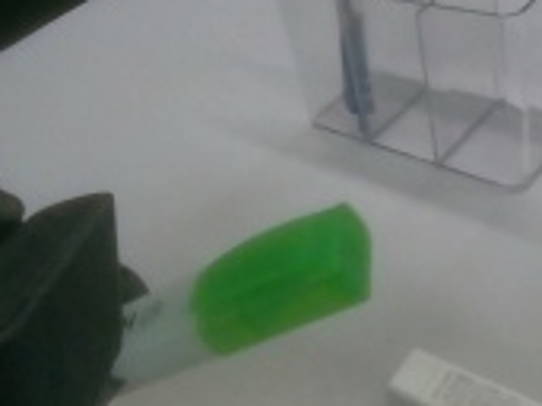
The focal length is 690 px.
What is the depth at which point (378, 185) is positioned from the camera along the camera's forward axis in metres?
0.327

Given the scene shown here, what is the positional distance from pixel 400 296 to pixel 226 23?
29.2 cm

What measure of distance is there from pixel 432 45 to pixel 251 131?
13.5 centimetres

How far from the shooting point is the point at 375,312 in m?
0.271

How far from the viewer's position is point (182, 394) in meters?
0.264

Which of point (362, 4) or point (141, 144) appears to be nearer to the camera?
point (362, 4)

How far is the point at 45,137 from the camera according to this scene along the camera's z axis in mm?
435

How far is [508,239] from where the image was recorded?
0.281 m

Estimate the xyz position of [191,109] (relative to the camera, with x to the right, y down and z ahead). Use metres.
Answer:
(-0.048, -0.057, 0.419)

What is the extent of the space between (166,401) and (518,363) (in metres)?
0.129

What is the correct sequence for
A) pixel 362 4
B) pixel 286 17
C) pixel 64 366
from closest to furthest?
pixel 64 366, pixel 362 4, pixel 286 17

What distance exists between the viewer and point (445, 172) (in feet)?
1.055

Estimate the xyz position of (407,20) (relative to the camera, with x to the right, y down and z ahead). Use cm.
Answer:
(5.5, -7.4, 27.7)

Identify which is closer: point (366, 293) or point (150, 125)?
point (366, 293)

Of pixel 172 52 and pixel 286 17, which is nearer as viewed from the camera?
pixel 286 17

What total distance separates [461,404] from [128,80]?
33.3cm

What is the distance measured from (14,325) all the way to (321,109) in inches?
11.98

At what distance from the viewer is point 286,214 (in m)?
0.327

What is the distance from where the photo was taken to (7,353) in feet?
0.214

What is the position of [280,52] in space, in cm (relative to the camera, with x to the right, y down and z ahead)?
(0.6, -9.8, 44.7)

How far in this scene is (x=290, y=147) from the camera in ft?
1.201

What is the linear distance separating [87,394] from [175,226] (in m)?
0.257

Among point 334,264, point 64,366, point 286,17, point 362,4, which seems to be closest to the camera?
point 64,366
